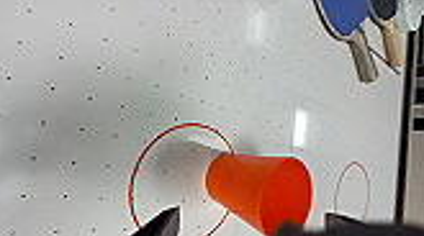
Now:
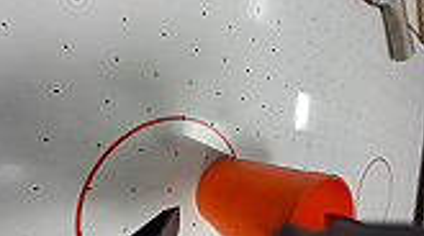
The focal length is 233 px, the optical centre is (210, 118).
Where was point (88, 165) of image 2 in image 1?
[138, 154]
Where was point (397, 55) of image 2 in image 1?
[364, 78]
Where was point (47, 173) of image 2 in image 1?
[115, 157]
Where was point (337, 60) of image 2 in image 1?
[312, 83]
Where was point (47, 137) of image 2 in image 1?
[116, 134]
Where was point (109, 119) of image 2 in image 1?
[151, 124]
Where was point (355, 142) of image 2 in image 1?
[332, 148]
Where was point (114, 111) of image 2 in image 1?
[154, 119]
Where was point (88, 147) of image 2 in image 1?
[139, 142]
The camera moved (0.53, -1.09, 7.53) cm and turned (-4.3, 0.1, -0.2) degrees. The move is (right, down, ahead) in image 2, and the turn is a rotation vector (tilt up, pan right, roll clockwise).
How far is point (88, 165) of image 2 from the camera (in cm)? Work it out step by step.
Match in image 1: (138, 154)
Lens distortion: small
With the camera's turn undone = (138, 154) rotated by (4.3, -0.1, 0.2) degrees = (138, 136)
Shift in x = 138 − 88 = 50 px
Pixels from centre = 138 − 210 = -72 px
Depth = (focal length × move right − pixels from centre × move ahead) / shift = (233 × 0.53 − (-72) × 7.53) / 50 = (123.49 − (-542.16)) / 50 = 665.65 / 50 = 13.3 cm
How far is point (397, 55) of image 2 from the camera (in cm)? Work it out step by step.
Match in image 1: (364, 78)
Lens distortion: small
With the camera's turn undone = (364, 78) rotated by (4.3, -0.1, 0.2) degrees = (366, 60)
Shift in x = 366 − 397 = -31 px
Pixels from centre = 366 − 210 = 156 px
Depth = (focal length × move right − pixels from centre × move ahead) / shift = (233 × 0.53 − 156 × 7.53) / (-31) = (123.49 − 1174.68) / (-31) = -1051.19 / (-31) = 33.9 cm
